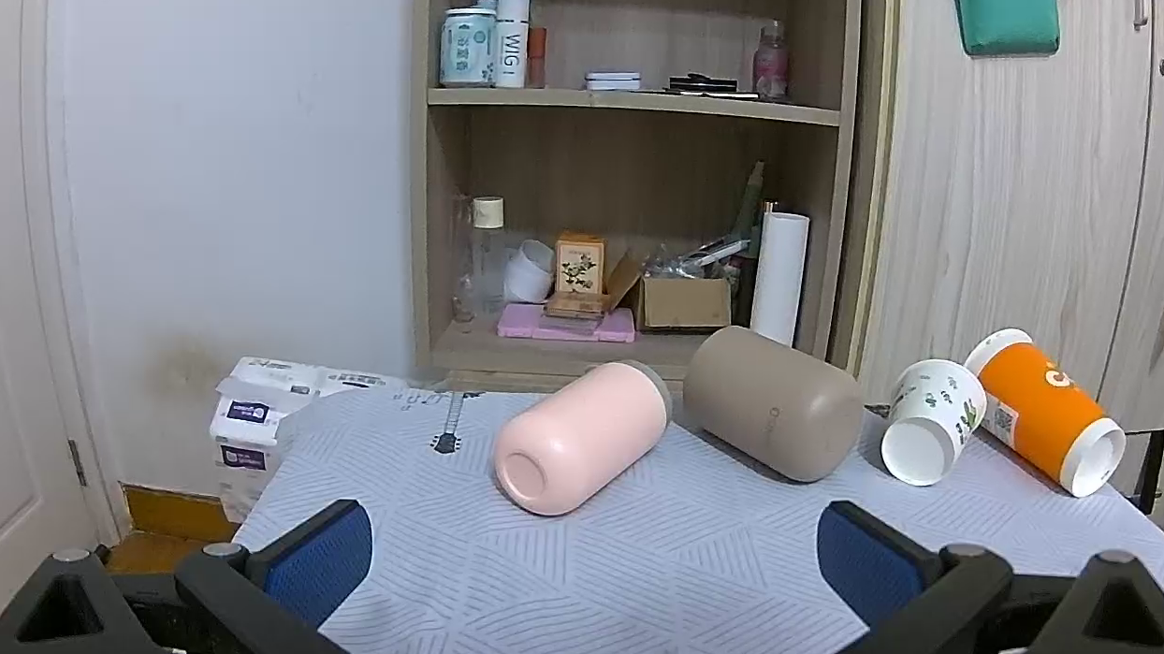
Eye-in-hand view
Q1. Would a hand coming straight in from the left edge of the frame pass the pink cup at (579, 436)'s horizontal position before reaching the white floral paper cup at (930, 422)'s? Format: JSON
A1. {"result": "yes"}

Q2. To close the gap between the pink cup at (579, 436) and the white floral paper cup at (930, 422) by moving only the pink cup at (579, 436), which way should the arm slide it in the image, right or left? Format: JSON
A2. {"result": "right"}

Q3. To swap the places of the orange paper cup at (1047, 417) and the taupe cup at (776, 413), which way in the image must the taupe cup at (776, 413) move, left or right? Format: JSON
A3. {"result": "right"}

Q4. Which has fewer pixel columns between it and the image's left edge: the orange paper cup at (1047, 417) or the taupe cup at (776, 413)? Format: JSON
A4. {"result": "the taupe cup"}

